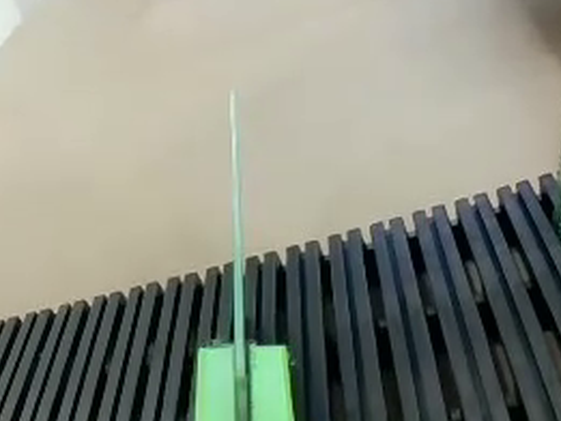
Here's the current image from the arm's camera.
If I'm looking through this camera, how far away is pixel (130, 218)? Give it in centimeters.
37.6 centimeters.
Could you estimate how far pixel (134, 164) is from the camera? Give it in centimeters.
43.2 centimeters.
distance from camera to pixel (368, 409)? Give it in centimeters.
21.0 centimeters.
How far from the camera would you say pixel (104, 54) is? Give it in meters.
0.639 meters.
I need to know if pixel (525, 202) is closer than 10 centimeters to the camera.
No.
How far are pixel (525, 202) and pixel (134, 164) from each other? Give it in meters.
0.240 meters.
